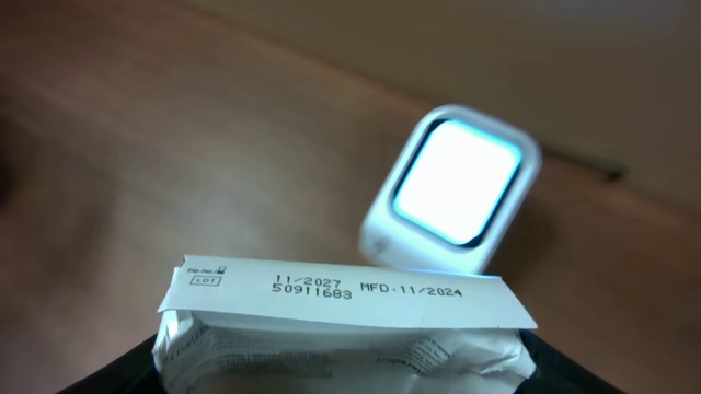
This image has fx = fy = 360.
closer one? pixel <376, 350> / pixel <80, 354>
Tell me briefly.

Between pixel <376, 350> and pixel <80, 354>, the lens is nearest to pixel <376, 350>.

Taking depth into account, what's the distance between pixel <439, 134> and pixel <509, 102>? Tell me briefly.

Taking depth into account, pixel <439, 134> and pixel <509, 102> are 10.6 centimeters apart.

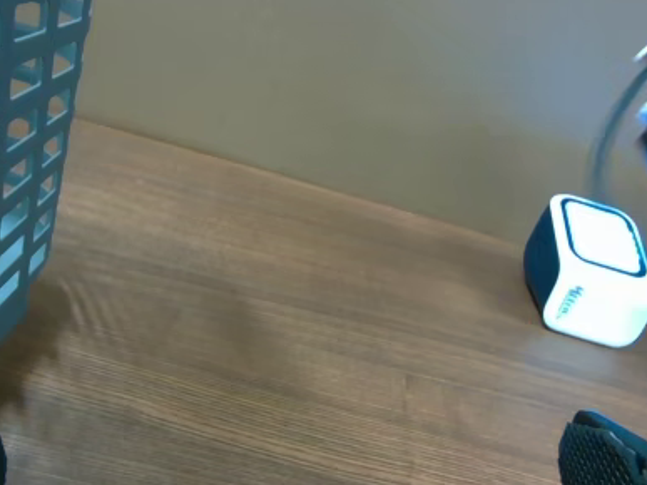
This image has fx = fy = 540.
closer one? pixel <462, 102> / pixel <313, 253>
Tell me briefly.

Between pixel <462, 102> and pixel <313, 253>, the lens is nearest to pixel <313, 253>.

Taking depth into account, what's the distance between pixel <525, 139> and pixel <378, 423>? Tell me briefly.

Taking depth into account, pixel <525, 139> and pixel <378, 423> are 38.0 centimeters apart.

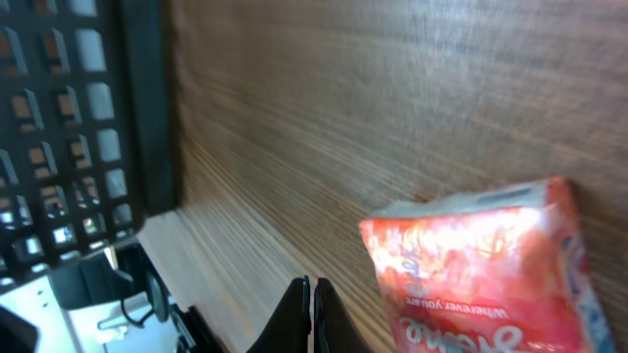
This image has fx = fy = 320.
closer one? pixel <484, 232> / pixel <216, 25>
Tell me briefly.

Between pixel <484, 232> and pixel <216, 25>, the lens is nearest to pixel <484, 232>.

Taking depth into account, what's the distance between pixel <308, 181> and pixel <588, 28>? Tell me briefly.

Taking depth into account, pixel <308, 181> and pixel <588, 28> are 11.3 centimeters apart.

